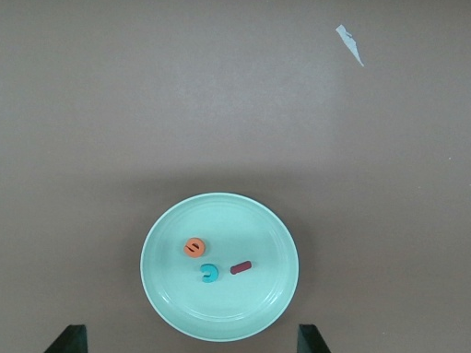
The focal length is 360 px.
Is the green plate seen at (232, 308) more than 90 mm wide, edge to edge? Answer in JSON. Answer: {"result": true}
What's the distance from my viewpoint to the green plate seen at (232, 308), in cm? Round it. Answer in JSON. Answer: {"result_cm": 47}
